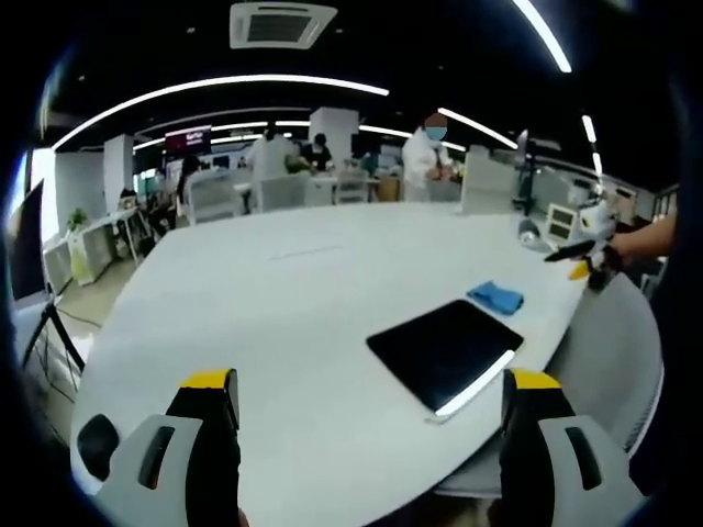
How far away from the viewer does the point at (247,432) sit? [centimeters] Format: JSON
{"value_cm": 17.8}
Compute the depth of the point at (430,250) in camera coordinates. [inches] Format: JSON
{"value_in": 27.0}
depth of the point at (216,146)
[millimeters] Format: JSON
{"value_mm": 4859}
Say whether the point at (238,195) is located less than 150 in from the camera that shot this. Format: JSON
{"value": true}
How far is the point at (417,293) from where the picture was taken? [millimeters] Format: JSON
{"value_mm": 455}
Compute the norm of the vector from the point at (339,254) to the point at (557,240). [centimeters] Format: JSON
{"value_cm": 120.2}
